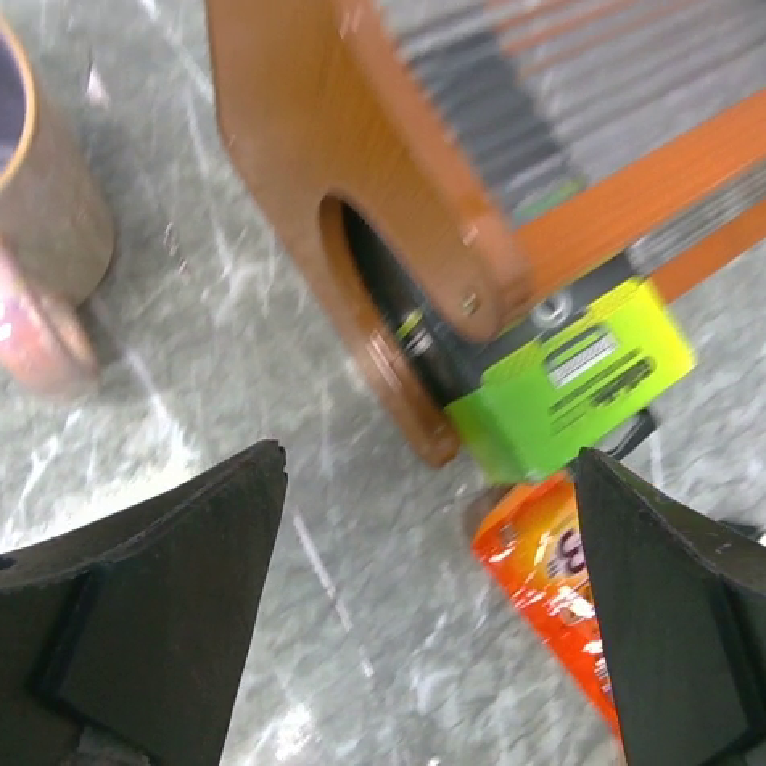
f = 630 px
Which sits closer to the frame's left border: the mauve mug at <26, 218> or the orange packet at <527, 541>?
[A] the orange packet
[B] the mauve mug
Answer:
[B] the mauve mug
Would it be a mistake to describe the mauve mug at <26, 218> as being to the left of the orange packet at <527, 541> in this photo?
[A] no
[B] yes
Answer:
[A] no
